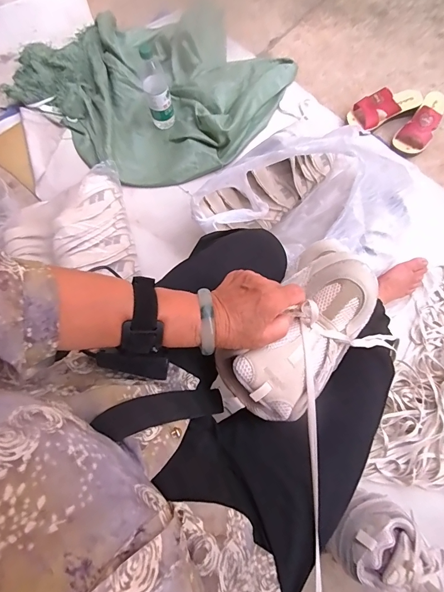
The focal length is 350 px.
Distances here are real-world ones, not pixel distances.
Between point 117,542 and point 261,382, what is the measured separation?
20.4cm

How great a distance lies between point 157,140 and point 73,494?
3.223 ft

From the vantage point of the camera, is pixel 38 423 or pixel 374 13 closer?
pixel 38 423

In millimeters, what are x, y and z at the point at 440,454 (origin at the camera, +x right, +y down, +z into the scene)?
(448, 325, 713)

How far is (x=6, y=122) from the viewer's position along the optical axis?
1000 millimetres

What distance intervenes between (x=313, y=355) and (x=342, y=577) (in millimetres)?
601

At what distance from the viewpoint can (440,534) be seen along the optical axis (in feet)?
2.29

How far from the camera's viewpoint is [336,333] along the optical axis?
1.263 feet

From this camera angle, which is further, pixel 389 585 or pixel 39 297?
pixel 389 585

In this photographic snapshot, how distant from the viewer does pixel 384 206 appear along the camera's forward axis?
680 millimetres

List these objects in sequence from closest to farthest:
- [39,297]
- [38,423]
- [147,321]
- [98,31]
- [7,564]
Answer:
[7,564]
[38,423]
[39,297]
[147,321]
[98,31]

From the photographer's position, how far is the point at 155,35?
1.08 m

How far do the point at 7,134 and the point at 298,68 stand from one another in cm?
87.9

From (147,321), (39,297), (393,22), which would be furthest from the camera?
(393,22)

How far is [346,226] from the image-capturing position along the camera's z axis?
1.912 ft

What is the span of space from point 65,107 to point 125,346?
94.1 cm

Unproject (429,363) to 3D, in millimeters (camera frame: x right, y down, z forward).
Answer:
(475, 155, 793)

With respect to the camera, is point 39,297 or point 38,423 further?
point 39,297

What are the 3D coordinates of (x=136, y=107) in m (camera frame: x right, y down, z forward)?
(-0.247, -0.547, 0.998)

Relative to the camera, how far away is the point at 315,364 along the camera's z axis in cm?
37.4

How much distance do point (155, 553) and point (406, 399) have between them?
0.72 metres

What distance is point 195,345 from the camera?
334 millimetres

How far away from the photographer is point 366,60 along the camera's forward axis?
1085mm
